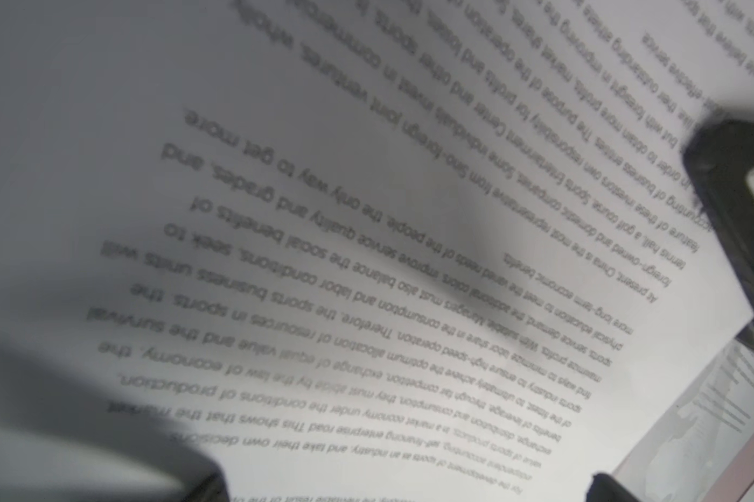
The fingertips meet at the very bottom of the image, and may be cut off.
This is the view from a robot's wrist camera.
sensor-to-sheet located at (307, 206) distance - 7.5 cm
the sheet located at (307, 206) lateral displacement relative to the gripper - left: 2.0 cm
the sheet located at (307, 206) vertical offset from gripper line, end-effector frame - up: 6.8 cm
